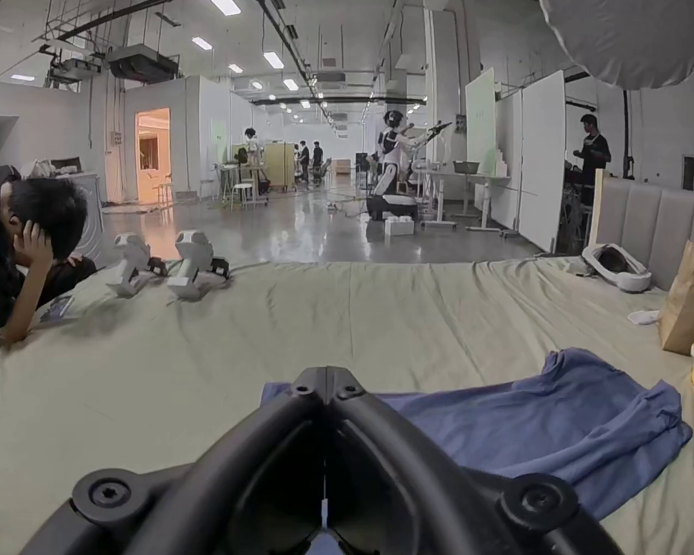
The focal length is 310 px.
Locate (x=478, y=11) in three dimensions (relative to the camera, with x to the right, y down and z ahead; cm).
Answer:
(301.5, -558.4, 465.4)

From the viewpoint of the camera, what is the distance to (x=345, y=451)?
0.088 m

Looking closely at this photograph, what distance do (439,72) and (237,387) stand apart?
6339 millimetres

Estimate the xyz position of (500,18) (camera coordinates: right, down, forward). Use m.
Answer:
(3.568, -5.554, 4.709)

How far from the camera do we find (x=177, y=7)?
3.960 metres

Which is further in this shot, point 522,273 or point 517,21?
point 517,21

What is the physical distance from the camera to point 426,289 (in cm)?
86.9

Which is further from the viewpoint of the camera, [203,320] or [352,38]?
[352,38]

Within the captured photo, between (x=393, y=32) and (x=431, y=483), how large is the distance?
7.608 m

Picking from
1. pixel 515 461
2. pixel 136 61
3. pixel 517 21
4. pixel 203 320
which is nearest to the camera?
pixel 515 461

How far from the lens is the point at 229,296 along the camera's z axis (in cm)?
80.6

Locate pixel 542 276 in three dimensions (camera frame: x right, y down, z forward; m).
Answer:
(0.665, 0.014, 0.933)

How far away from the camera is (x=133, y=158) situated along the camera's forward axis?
574.3 centimetres

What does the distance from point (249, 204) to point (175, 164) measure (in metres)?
2.465

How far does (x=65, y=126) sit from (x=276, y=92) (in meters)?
5.037

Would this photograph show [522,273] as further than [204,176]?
No

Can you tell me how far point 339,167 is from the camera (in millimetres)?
6561

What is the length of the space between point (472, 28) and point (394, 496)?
281.56 inches

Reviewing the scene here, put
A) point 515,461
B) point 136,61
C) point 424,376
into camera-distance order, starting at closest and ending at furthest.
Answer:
1. point 515,461
2. point 424,376
3. point 136,61

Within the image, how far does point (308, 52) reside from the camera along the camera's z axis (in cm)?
611.9

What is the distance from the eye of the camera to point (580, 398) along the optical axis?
1.335 ft

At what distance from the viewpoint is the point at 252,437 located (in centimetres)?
7.0

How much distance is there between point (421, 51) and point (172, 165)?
20.766 feet
